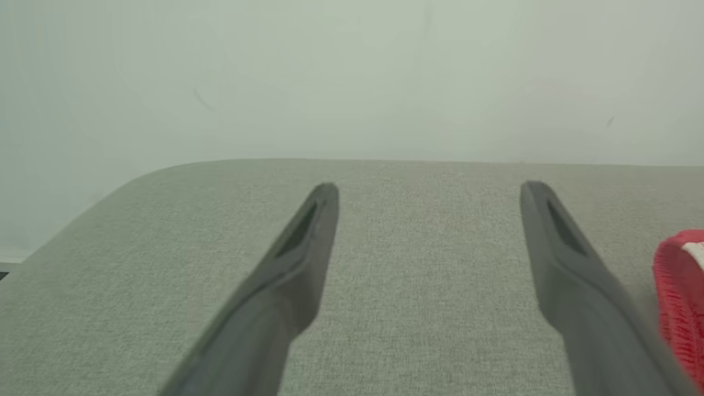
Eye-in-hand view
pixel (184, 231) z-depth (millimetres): 387
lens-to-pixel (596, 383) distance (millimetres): 67
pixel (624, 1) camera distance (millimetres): 530
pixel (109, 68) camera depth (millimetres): 669
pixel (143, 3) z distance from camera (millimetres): 624
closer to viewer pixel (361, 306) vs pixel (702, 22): pixel (361, 306)
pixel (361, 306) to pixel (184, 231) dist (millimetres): 178
